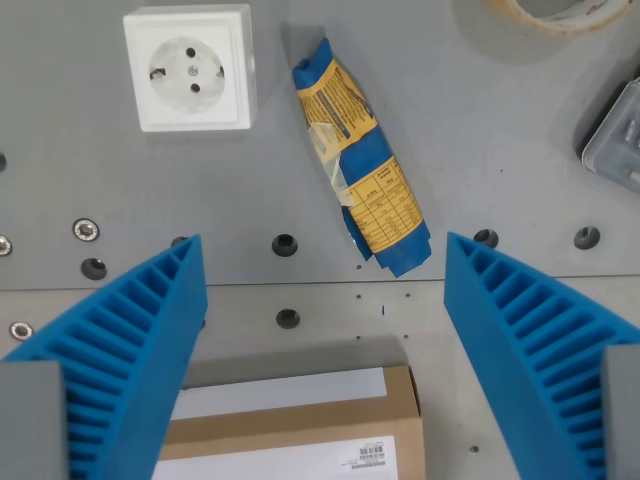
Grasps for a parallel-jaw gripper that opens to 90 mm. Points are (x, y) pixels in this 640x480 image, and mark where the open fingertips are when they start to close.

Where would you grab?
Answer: [[315, 182], [405, 138]]

